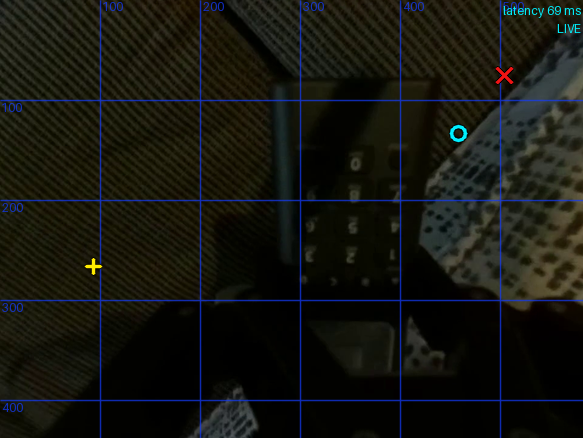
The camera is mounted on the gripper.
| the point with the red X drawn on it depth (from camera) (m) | 0.288 |
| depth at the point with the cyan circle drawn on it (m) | 0.299 |
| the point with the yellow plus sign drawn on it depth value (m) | 0.326 |
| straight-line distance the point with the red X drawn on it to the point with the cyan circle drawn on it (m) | 0.042 |
